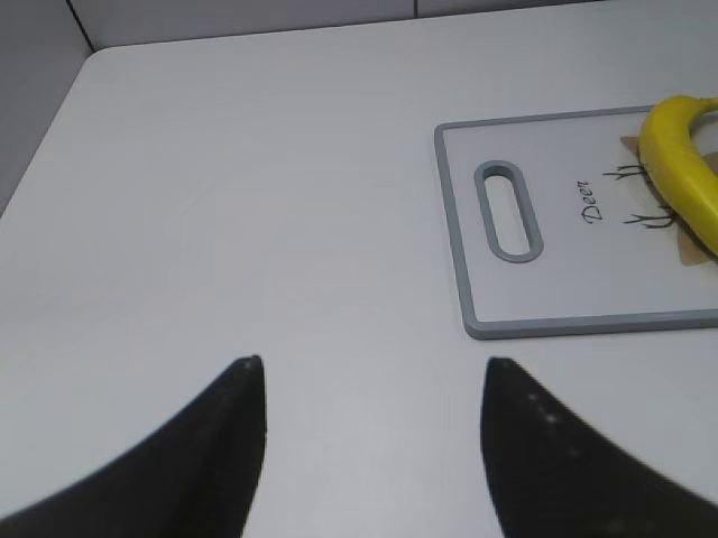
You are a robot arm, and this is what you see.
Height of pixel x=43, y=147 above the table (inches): 0
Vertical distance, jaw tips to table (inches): 9
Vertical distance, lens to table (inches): 13
